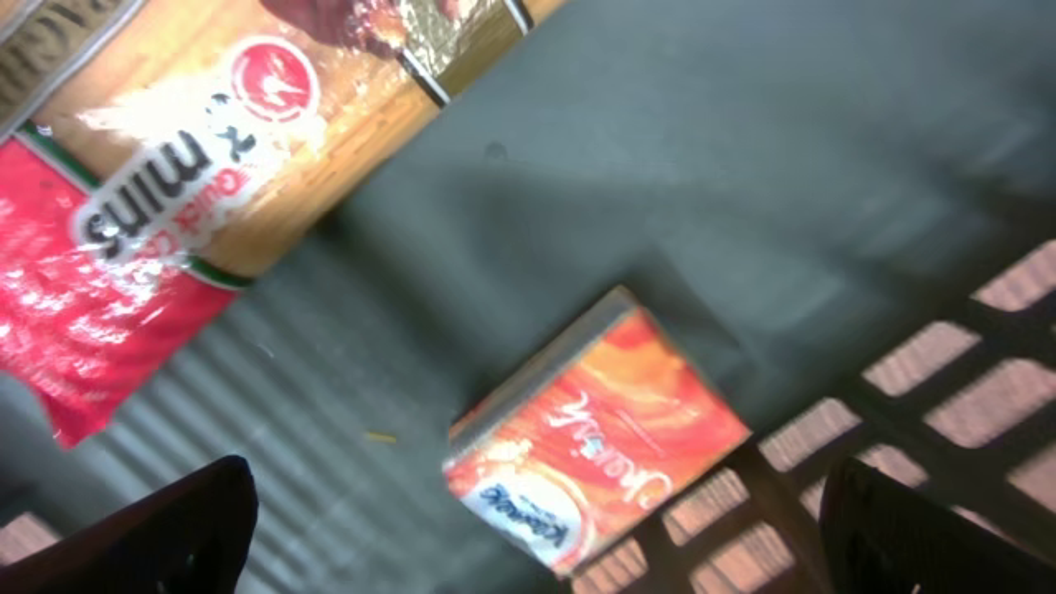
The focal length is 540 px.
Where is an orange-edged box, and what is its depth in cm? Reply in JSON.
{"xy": [606, 426], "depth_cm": 14.9}
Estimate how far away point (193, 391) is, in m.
0.176
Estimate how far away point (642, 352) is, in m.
0.145
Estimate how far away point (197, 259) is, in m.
0.139
